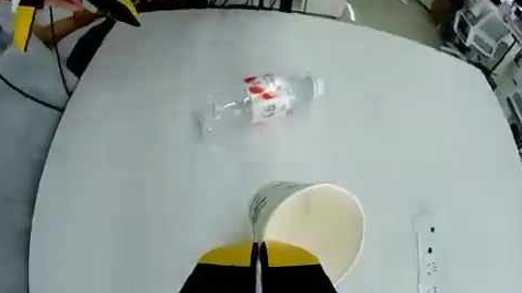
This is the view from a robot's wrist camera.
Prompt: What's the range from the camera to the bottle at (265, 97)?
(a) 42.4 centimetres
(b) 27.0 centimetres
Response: b

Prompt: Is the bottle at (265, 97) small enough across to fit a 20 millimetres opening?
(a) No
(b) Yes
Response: a

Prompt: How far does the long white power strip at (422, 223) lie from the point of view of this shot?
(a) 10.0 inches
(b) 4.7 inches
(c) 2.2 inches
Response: a

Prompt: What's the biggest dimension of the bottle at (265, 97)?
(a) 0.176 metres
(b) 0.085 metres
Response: a

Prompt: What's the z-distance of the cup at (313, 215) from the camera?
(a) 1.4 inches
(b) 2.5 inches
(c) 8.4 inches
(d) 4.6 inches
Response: d

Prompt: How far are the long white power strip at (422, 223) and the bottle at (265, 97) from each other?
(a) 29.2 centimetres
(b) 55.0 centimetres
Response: a

